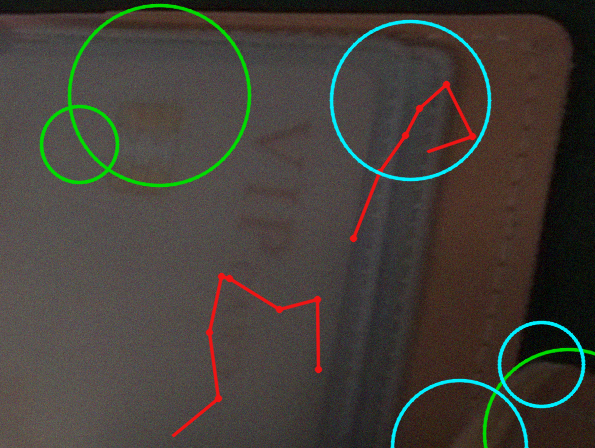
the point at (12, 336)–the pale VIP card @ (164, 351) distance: 2.3 centimetres
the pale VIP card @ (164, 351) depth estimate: 10.5 centimetres
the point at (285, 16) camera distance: 11.4 centimetres
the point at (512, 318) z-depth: 9.8 centimetres
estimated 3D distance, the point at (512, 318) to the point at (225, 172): 3.6 centimetres
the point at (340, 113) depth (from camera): 10.4 centimetres
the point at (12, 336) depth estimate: 11.2 centimetres
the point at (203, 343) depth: 10.4 centimetres
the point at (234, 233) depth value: 10.5 centimetres
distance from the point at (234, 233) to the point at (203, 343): 1.4 centimetres
